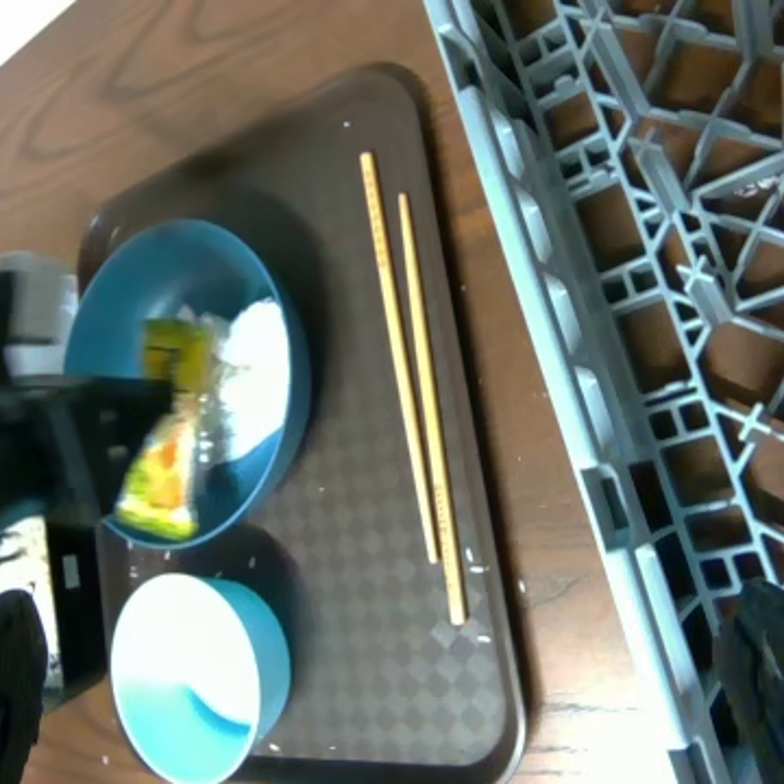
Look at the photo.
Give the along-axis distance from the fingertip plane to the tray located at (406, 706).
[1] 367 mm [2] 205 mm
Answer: 2
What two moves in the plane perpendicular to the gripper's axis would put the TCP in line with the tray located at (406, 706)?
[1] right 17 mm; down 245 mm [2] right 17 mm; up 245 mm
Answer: 1
